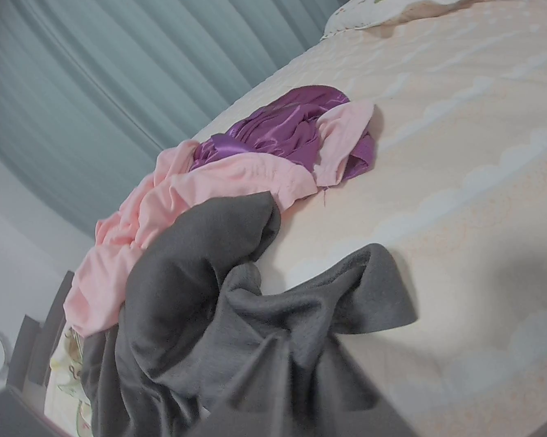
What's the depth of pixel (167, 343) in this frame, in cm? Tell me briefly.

12 cm.

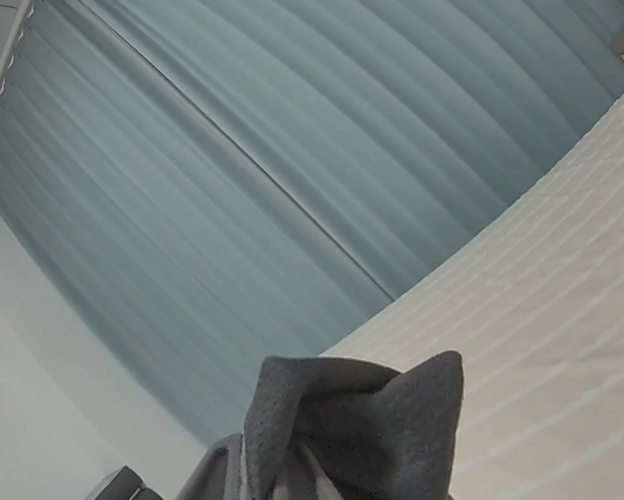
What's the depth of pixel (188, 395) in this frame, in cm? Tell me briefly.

213 cm.

